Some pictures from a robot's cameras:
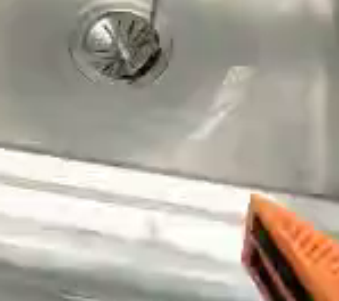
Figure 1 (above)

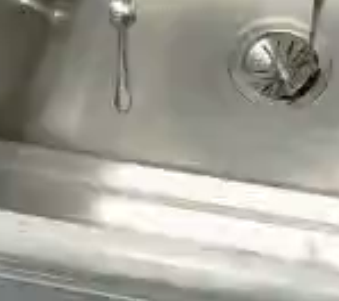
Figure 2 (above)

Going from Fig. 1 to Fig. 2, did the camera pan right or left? left
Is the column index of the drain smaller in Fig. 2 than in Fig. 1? no
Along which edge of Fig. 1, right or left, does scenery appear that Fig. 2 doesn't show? right
